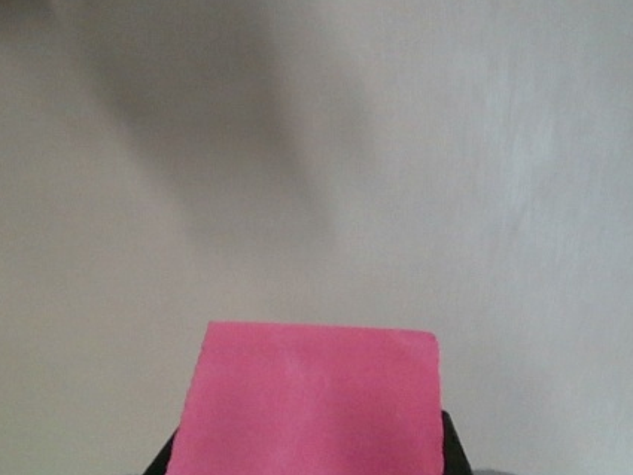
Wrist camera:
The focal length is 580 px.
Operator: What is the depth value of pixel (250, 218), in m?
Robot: Roughly 0.304 meters.
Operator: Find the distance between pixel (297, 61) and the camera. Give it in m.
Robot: Roughly 0.270 meters.
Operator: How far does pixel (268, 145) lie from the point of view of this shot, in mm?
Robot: Roughly 287 millimeters.
